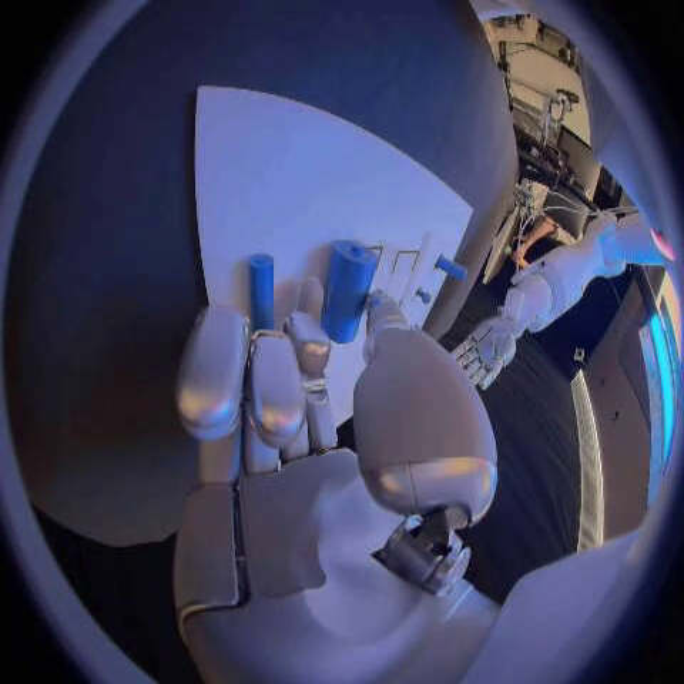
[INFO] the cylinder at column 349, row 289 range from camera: 12.9 centimeters
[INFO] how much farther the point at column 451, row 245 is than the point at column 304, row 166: 18.5 centimeters
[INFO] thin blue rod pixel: column 261, row 292
